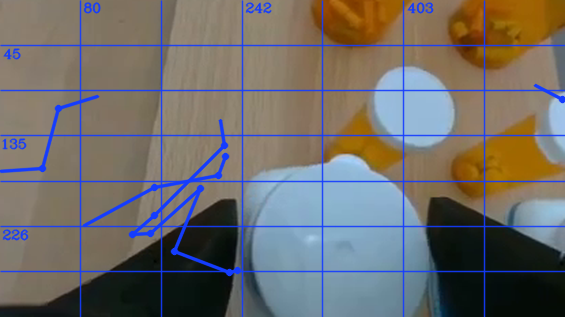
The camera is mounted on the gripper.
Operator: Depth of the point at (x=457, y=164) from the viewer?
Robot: Around 195 millimeters
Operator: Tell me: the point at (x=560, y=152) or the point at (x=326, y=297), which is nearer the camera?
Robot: The point at (x=326, y=297)
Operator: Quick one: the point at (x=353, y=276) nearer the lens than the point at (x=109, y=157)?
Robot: Yep
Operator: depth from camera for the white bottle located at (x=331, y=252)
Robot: Around 89 millimeters
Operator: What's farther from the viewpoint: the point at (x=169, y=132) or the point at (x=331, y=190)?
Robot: The point at (x=169, y=132)
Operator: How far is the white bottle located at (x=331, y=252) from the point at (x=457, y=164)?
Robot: Around 127 millimeters
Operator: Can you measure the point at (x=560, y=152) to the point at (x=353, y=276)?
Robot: Around 93 millimeters
